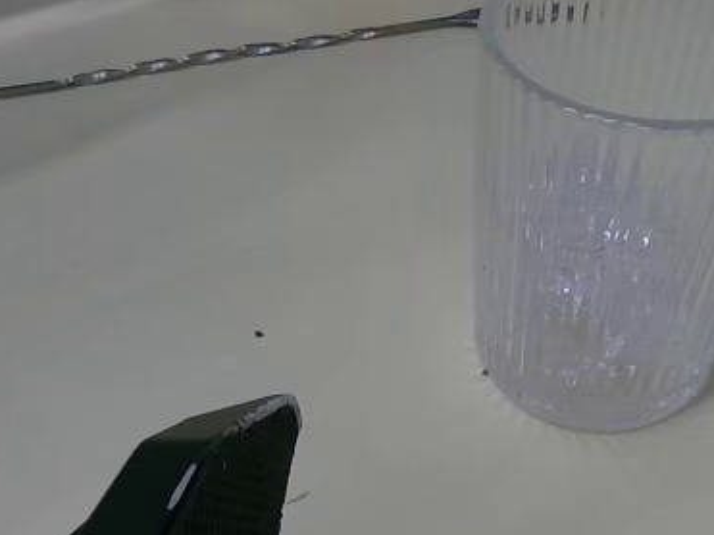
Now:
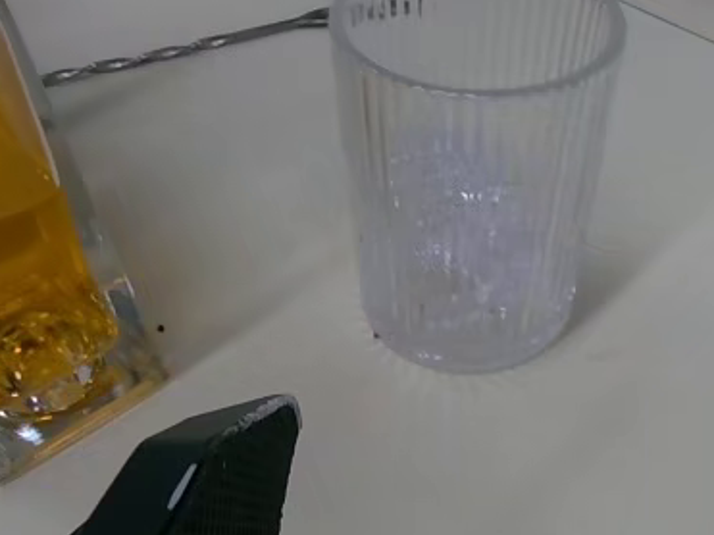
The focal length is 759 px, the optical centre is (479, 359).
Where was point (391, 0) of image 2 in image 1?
[553, 5]
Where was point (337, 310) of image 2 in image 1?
[448, 337]
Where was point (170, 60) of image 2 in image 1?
[315, 49]
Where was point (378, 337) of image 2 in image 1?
[487, 375]
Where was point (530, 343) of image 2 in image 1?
[657, 406]
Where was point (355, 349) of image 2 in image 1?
[461, 383]
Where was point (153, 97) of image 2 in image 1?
[296, 85]
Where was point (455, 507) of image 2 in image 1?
out of view
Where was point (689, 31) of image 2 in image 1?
out of view
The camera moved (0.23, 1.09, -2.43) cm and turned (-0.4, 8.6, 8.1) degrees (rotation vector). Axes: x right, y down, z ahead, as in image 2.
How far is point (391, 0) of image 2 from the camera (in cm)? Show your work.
In image 1: (553, 5)
Lens distortion: small
Without the rotation = (553, 5) rotated by (0.4, -8.6, -8.1) degrees = (388, -1)
Shift in x = 388 - 391 = -3 px, too small to triangulate
Depth ~ 19.2 cm
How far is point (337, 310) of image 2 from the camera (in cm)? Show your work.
In image 1: (448, 337)
Lens distortion: small
Without the rotation = (448, 337) rotated by (0.4, -8.6, -8.1) degrees = (329, 344)
Shift in y = 344 - 310 = 34 px
Pixels from centre = 344 - 359 = -15 px
Depth = (focal length * move down - pixels from centre * move ahead) / shift = (759 * 1.09 - (-15) * (-2.43)) / 34 = (827.31 - 36.45) / 34 = 790.86 / 34 = 23.3 cm
